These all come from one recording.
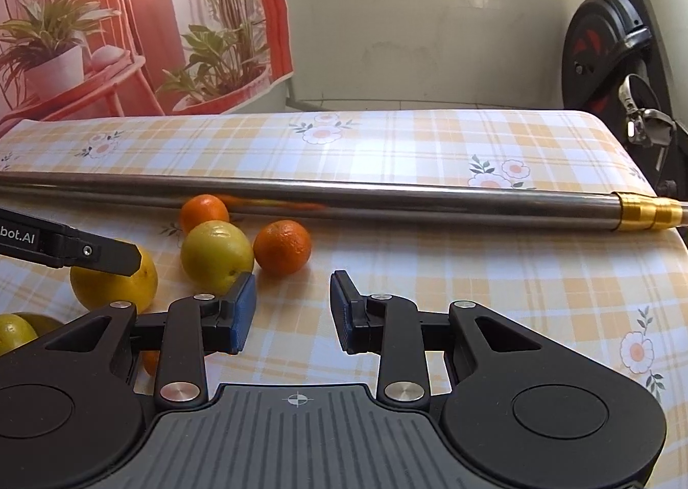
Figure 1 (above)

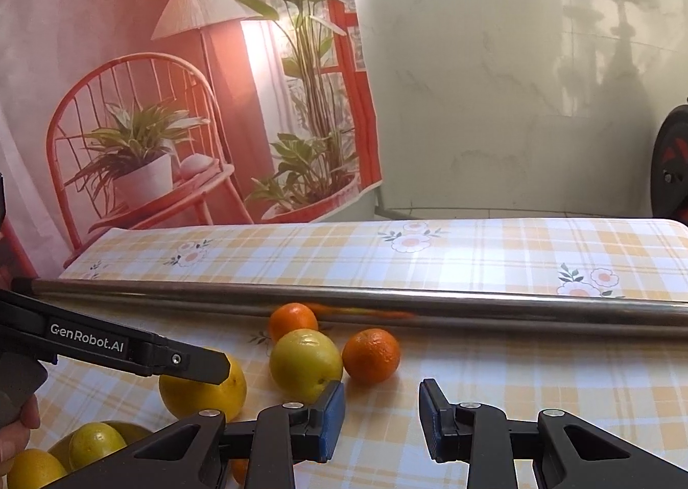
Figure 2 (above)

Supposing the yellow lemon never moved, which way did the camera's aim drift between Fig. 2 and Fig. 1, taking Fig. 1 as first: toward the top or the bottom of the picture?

The top

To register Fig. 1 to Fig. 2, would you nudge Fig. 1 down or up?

Down

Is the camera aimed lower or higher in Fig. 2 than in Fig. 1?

Higher

